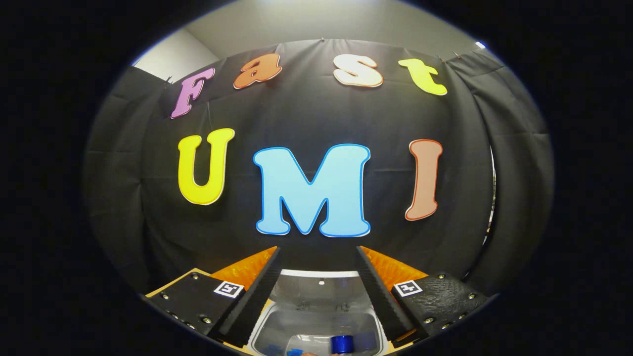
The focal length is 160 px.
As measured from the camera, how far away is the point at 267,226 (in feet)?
1.436

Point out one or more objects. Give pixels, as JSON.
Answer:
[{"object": "open bin", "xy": [316, 322]}, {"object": "pop can", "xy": [342, 343]}]

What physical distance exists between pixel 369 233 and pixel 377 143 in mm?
298

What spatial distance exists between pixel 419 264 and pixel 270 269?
2.012 feet

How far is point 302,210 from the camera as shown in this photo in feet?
1.385

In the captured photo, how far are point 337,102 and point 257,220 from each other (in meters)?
0.477

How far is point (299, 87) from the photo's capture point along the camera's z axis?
42.8cm

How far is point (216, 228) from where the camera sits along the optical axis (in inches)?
17.82

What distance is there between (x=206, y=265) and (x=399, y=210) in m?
0.810

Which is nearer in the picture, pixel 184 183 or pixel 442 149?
pixel 442 149

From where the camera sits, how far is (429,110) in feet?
1.298

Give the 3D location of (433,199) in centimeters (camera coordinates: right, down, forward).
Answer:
(38.5, 6.2, 41.8)

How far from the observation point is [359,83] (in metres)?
0.415

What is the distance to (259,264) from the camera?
105mm

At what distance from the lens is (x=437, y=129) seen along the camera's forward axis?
1.302ft

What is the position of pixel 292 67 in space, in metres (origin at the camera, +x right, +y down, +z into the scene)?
(-0.096, -0.486, 0.431)

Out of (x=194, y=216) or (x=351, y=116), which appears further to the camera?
(x=194, y=216)
